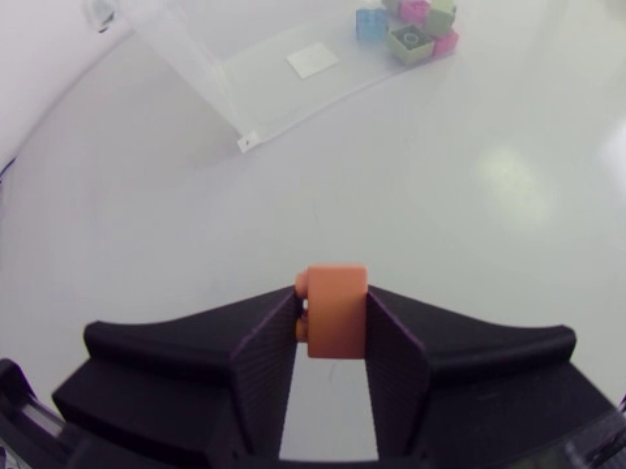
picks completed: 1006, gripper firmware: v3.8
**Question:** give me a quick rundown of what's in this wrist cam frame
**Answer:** A black two-fingered gripper is holding a small toy brick above a pale, glossy surface. Near the top there's a clear plastic bin with a few colored bricks in it. The rest of the surface is mostly empty, with some light glare on the right.

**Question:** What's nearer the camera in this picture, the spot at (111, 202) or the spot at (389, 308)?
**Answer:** spot at (389, 308)

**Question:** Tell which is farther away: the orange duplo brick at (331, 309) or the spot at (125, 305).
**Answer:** spot at (125, 305)

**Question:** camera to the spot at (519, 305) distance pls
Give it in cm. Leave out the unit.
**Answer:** 16.8

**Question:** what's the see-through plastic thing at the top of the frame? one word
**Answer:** Bin

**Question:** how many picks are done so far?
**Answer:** 1006 picks

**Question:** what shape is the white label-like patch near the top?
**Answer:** It's roughly rectangular.

